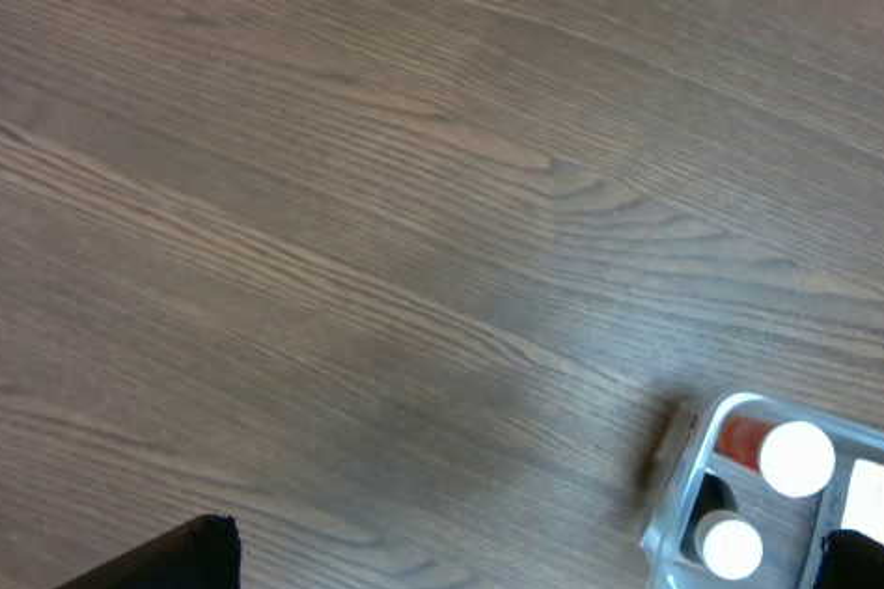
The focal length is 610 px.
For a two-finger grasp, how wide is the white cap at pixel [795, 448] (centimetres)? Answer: approx. 3.5 cm
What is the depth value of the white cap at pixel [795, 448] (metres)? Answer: approx. 0.278 m
